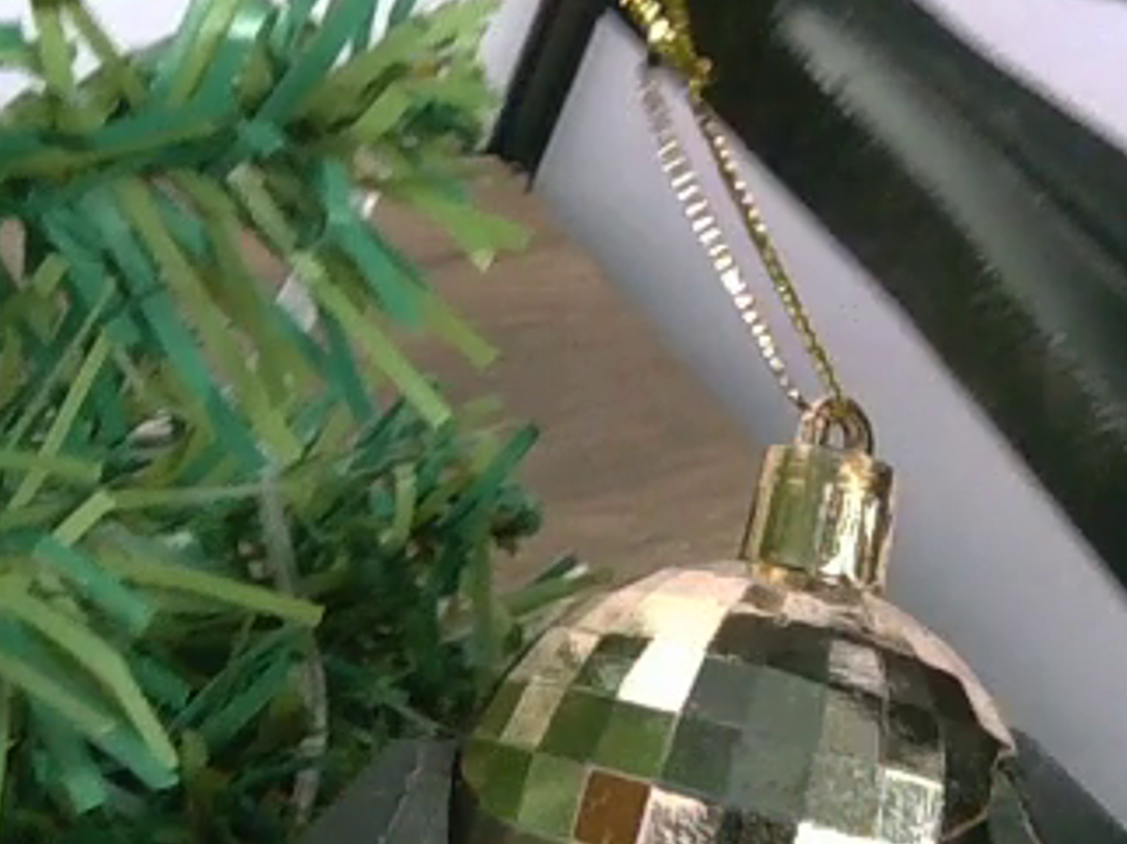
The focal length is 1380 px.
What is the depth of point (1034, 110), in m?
0.100
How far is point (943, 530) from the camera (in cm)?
73.8
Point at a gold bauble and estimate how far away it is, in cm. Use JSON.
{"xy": [726, 786], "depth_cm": 7.7}
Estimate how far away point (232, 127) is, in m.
0.093
